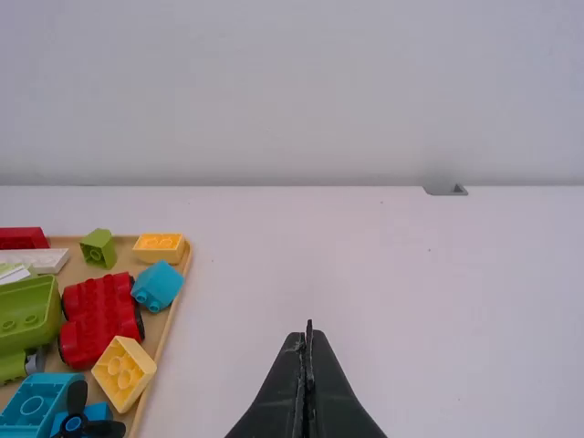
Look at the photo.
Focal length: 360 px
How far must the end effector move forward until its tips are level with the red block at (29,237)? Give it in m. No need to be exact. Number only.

0.28

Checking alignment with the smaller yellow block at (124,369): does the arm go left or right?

left

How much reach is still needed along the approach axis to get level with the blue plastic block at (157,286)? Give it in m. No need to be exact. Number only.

0.20

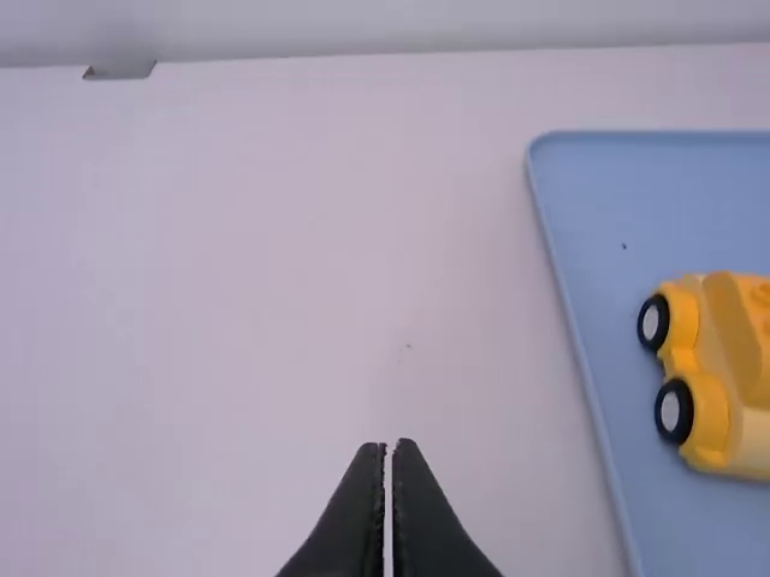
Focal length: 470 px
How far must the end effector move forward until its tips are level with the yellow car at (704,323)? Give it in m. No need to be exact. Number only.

0.11

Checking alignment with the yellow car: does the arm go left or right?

right

